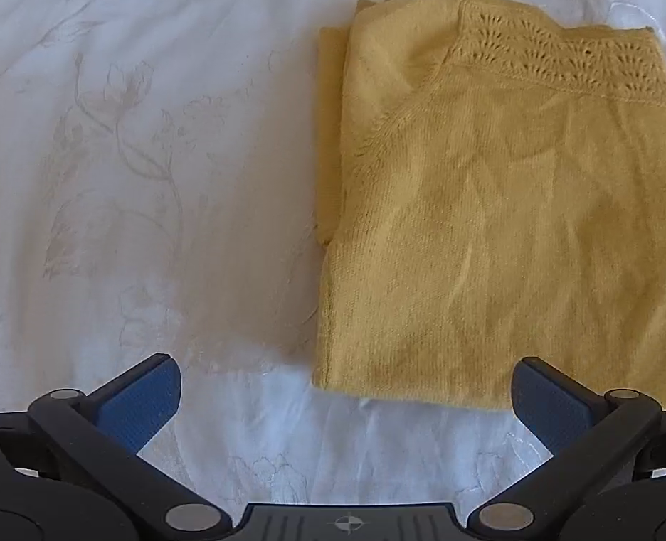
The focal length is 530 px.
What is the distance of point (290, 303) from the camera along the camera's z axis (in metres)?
0.24

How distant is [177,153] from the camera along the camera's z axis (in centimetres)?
28.5

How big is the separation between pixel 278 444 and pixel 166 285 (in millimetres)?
94

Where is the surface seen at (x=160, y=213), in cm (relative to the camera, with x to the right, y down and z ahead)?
(-9.0, -2.9, 27.0)

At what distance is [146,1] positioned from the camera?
1.106 ft

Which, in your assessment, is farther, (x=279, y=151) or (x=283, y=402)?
(x=279, y=151)

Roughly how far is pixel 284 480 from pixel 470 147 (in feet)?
0.57

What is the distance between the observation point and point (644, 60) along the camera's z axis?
25.4 cm

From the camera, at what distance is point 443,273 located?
0.753ft

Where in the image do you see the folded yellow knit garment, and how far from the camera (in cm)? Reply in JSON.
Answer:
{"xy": [504, 221], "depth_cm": 23.6}

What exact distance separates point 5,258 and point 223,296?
0.14m

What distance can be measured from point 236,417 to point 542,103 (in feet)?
0.71

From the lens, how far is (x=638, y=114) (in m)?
0.24

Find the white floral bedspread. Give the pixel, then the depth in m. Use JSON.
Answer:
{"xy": [70, 86], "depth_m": 0.310}

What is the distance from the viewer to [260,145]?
0.28 meters

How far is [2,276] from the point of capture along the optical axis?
26.2 centimetres

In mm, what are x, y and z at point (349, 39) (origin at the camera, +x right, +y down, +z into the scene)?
(9, -131, 285)

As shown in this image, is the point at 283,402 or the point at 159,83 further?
the point at 159,83

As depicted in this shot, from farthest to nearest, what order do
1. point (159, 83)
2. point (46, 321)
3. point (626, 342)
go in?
point (159, 83) > point (46, 321) > point (626, 342)
